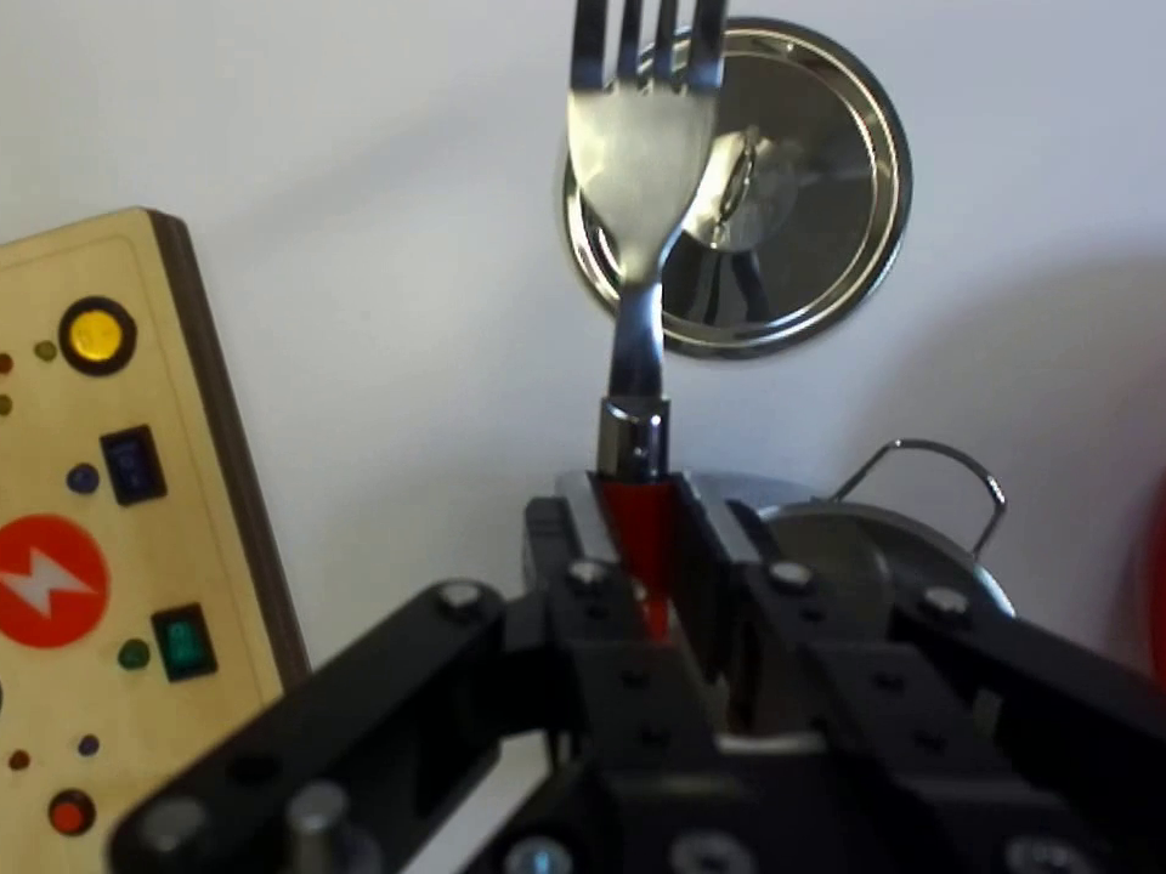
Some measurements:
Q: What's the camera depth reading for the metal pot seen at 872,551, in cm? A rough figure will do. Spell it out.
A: twenty-one centimetres
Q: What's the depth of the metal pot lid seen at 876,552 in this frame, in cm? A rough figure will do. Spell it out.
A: twenty-one centimetres
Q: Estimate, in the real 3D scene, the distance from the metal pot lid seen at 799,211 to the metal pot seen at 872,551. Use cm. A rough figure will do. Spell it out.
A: eleven centimetres
